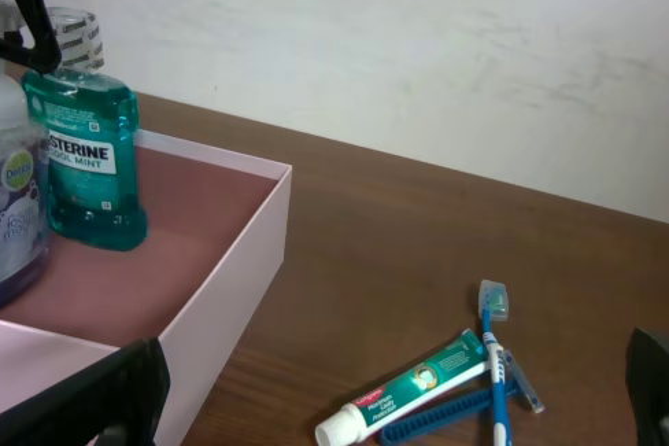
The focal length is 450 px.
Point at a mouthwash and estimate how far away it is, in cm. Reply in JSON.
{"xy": [80, 102], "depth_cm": 29.1}
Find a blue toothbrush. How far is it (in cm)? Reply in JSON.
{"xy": [491, 294], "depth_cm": 37.8}
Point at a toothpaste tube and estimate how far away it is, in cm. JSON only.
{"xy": [455, 364], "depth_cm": 30.6}
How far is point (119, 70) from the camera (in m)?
0.657
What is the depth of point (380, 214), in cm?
49.1
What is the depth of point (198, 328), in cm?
22.1
